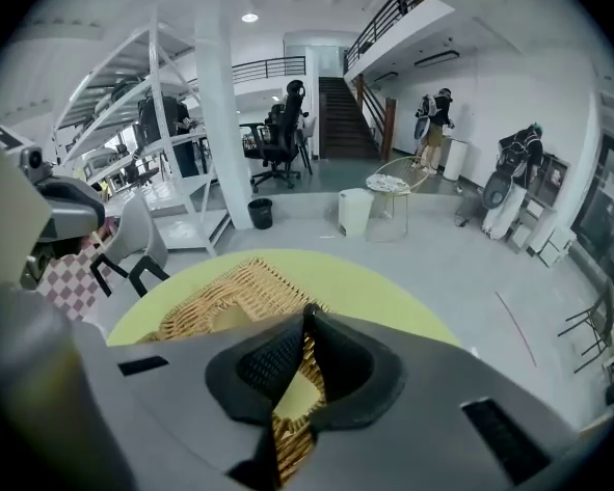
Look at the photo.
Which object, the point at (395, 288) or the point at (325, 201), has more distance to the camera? The point at (325, 201)
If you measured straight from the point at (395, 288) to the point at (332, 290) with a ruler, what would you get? Around 0.4 ft
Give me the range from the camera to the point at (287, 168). Around 6.4 ft
